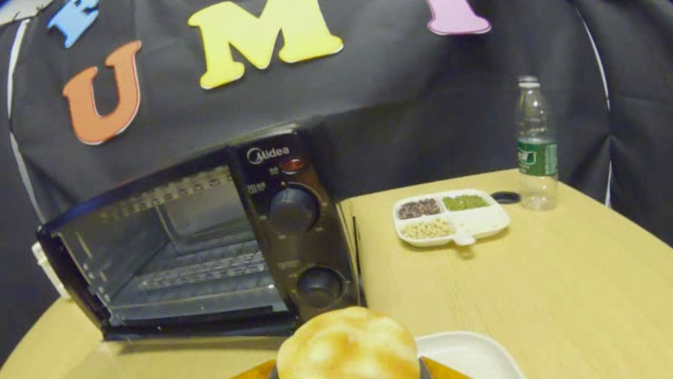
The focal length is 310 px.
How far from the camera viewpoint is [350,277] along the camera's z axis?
247 millimetres

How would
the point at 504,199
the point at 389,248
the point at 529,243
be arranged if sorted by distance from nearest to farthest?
the point at 529,243 → the point at 389,248 → the point at 504,199

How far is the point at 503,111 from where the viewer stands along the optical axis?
25.91 inches

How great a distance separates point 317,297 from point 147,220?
340 millimetres

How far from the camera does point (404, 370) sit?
102 mm

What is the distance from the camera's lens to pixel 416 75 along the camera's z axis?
0.649m

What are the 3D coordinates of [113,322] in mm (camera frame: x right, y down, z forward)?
(-297, 175, 279)

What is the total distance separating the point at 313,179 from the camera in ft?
0.708

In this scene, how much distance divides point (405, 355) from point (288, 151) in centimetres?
16.1

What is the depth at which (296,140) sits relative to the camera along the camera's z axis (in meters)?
0.206

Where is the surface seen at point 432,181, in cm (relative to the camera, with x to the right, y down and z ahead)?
(23.1, -2.8, 71.4)

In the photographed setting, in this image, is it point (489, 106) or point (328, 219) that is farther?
point (489, 106)

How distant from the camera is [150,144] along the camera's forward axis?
27.48 inches

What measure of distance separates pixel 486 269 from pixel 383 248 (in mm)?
149

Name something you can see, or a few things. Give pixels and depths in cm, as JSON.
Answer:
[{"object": "electric oven", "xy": [200, 235], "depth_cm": 46.4}, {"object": "wooden table", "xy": [590, 297], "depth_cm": 20.1}, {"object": "bun", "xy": [347, 371], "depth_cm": 9.8}, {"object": "white plate", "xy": [485, 364], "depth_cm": 17.5}]

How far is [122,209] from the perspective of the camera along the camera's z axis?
0.800ft

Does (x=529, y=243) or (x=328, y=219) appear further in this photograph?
(x=529, y=243)

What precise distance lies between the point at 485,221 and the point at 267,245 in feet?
0.979
